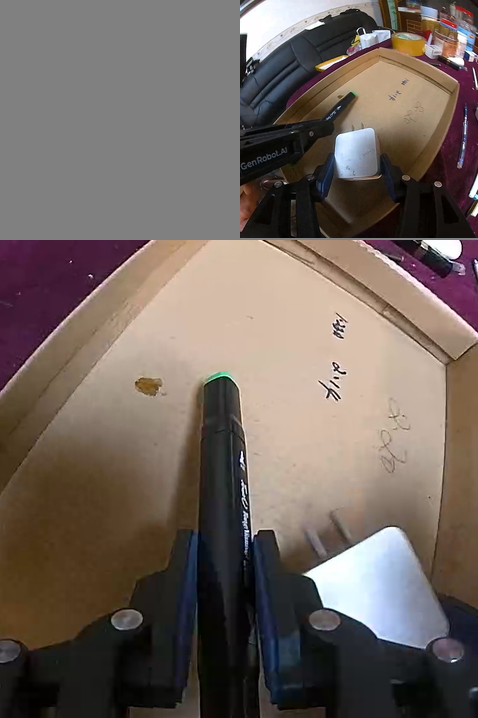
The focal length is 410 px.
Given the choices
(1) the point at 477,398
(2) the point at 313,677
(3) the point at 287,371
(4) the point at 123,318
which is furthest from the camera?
(1) the point at 477,398

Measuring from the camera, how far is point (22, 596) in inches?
4.80

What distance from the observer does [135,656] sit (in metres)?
0.076

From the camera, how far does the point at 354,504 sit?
186 millimetres

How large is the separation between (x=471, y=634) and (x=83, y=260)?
255mm

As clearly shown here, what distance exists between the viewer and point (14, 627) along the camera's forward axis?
11.7 centimetres

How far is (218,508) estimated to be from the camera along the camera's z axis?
124 millimetres

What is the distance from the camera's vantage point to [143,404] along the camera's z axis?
164mm

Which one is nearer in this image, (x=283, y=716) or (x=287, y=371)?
(x=283, y=716)

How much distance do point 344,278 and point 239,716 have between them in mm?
261

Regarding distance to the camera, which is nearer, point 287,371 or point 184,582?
point 184,582

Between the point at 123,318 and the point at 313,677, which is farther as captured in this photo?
the point at 123,318

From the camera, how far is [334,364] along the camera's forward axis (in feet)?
0.706

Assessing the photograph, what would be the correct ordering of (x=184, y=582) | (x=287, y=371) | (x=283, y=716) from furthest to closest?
(x=287, y=371)
(x=283, y=716)
(x=184, y=582)

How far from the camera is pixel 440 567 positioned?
0.190m

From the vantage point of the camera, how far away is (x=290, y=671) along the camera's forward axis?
0.071 m

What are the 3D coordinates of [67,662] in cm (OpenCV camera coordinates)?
(-3.3, 3.7, 6.9)

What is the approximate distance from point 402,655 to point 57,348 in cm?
13.7

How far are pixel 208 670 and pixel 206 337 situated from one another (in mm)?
151

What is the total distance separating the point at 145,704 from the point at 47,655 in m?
0.022

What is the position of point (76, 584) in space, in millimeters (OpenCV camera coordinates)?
(-57, 38, 131)

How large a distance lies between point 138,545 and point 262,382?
99mm

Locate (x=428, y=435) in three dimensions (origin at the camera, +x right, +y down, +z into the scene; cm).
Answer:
(11.7, -2.5, 22.8)
